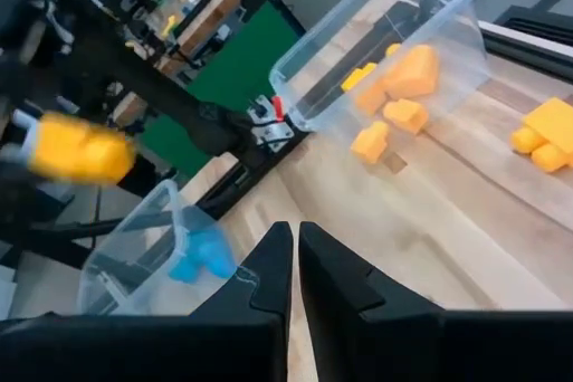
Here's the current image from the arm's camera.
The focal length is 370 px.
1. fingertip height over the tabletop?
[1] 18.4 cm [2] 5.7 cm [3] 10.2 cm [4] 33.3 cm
4
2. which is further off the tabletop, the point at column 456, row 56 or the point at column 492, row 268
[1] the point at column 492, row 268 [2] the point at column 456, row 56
2
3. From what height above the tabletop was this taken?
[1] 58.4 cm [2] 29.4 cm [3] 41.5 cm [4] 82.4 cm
3
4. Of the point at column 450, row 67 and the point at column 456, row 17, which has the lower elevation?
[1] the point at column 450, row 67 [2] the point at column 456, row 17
1
